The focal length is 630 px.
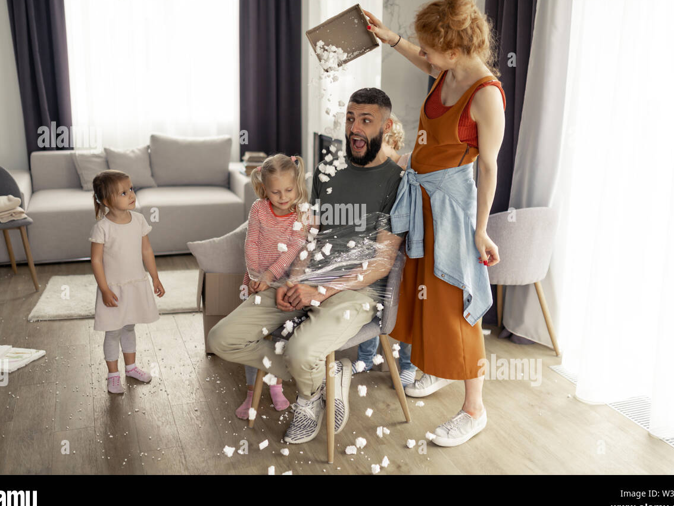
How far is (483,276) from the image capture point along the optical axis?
2.29 metres

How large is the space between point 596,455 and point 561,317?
3.27ft

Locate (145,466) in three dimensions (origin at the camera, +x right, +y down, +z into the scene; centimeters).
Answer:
(-66, 74, 219)

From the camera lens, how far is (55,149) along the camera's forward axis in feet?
17.7

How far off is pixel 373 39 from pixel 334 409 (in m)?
1.37

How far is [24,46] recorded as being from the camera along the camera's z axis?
5.19 metres

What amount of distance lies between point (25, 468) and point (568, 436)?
1.96m

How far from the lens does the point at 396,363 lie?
2849 millimetres

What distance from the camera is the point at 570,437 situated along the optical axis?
7.87ft

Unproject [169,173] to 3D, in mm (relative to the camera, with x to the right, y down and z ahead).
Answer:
(-1406, -669, 5257)

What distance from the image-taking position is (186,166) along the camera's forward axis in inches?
208

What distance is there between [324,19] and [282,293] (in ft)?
11.5

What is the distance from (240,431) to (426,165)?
1219 millimetres

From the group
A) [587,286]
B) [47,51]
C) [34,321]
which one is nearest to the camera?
[587,286]

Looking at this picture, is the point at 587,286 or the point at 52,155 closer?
the point at 587,286

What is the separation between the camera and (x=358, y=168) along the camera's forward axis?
233 cm

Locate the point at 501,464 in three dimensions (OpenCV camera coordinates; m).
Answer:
(0.58, 0.74, 2.23)

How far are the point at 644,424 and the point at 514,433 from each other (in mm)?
551

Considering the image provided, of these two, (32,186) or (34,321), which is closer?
(34,321)

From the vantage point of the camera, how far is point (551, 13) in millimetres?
2884

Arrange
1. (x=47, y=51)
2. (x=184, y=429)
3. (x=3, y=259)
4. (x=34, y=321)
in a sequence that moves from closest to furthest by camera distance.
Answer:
(x=184, y=429), (x=34, y=321), (x=3, y=259), (x=47, y=51)

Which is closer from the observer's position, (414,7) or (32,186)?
(414,7)

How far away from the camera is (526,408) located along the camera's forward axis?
103 inches
